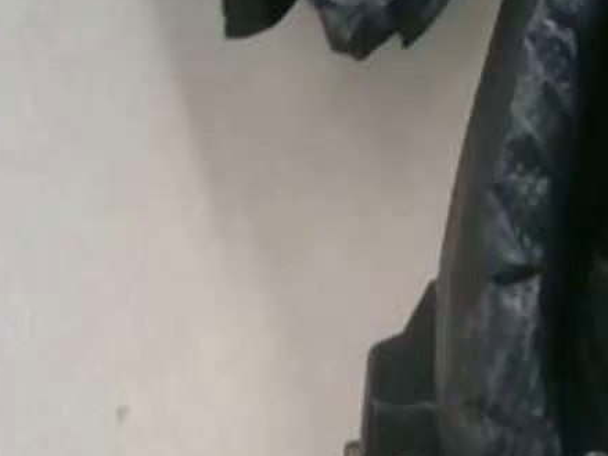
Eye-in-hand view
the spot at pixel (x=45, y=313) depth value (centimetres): 32.5
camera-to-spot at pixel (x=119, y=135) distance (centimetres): 33.1
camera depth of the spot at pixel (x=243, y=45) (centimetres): 35.4
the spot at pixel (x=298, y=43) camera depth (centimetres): 36.8
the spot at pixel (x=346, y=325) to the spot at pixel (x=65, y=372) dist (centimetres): 15.5
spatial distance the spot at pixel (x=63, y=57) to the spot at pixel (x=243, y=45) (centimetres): 8.4
